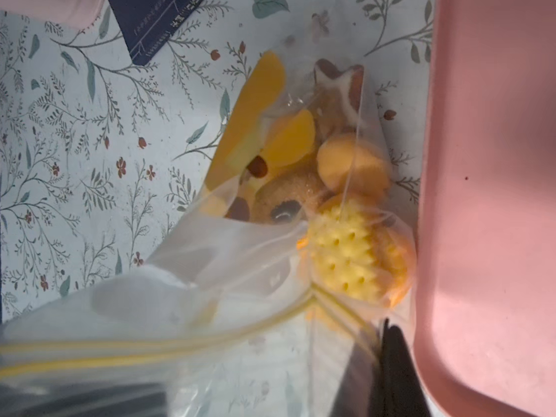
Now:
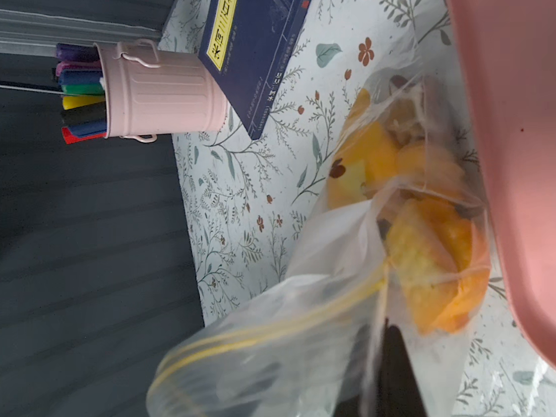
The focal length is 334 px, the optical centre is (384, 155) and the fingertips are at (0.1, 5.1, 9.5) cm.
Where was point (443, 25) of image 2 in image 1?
[417, 39]
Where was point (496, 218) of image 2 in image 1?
[420, 253]
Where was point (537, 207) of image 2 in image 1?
[458, 254]
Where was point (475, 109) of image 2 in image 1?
[430, 143]
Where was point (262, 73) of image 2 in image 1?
out of view
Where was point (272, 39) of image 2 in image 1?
out of view
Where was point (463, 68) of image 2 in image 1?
[430, 97]
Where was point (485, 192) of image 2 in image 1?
[417, 227]
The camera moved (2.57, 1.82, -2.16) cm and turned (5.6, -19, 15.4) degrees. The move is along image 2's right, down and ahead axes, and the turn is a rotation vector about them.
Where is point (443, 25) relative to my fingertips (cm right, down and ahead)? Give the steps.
Same point in image 1: (417, 39)
Lens distortion: small
Corrected for the turn = (417, 39) rotated by (-5.6, 19, -15.4) degrees = (502, 47)
Parallax in x = 502 - 443 = 59 px
Pixels from centre = 502 - 384 = 118 px
Depth = (focal length · move right - pixels from centre · move ahead) / parallax = (334 · 2.57 - 118 · (-2.16)) / 59 = (858.38 - (-254.88)) / 59 = 1113.26 / 59 = 18.9 cm
Right of the camera ≈ 3.3 cm
Down from the camera ≈ -6.8 cm
Offset = (right, down, depth) - fingertips = (3.3, -6.8, 18.9) - (0.1, 5.1, 9.5) = (3.2, -11.9, 9.4) cm
Would closing now pinch that exact spot? no
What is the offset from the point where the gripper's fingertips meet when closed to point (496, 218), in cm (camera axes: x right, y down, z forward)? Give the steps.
Same point in image 1: (420, 253)
Lens distortion: small
Corrected for the turn = (420, 253) rotated by (-5.6, 19, -15.4) degrees = (578, 272)
Parallax in x = 578 - 496 = 82 px
Pixels from centre = 578 - 384 = 194 px
Depth = (focal length · move right - pixels from centre · move ahead) / parallax = (334 · 2.57 - 194 · (-2.16)) / 82 = (858.38 - (-419.04)) / 82 = 1277.42 / 82 = 15.6 cm
Right of the camera ≈ 5.2 cm
Down from the camera ≈ 2.7 cm
Offset = (right, down, depth) - fingertips = (5.2, 2.7, 15.6) - (0.1, 5.1, 9.5) = (5.1, -2.4, 6.1) cm
Would closing now pinch that exact spot? no
